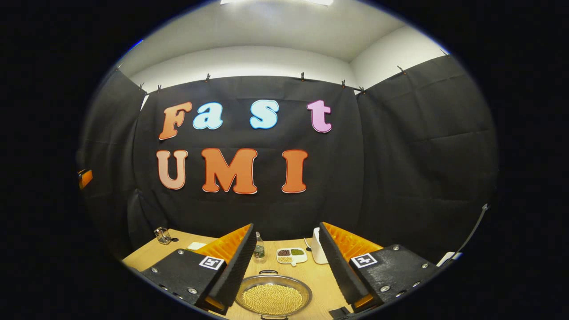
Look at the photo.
Q: Tell me the distance from the viewpoint to the white appliance at (316, 246). In m, please.
A: The depth is 0.539 meters.
Q: Tell me the distance between the camera and the spot at (306, 127). In m, please.
A: Around 0.915 meters.
Q: How far does the camera sit from the spot at (288, 186), in m?
A: The camera is 0.861 meters from the spot at (288, 186).
Q: The spot at (304, 210) is how far from the camera, in m?
A: Maybe 0.874 meters.
Q: Which is further into the scene, the spot at (273, 94) or the spot at (257, 65)?
A: The spot at (257, 65) is the farther one.
Q: Compared with the spot at (234, 184), is the spot at (323, 260) farther from the camera?
A: no
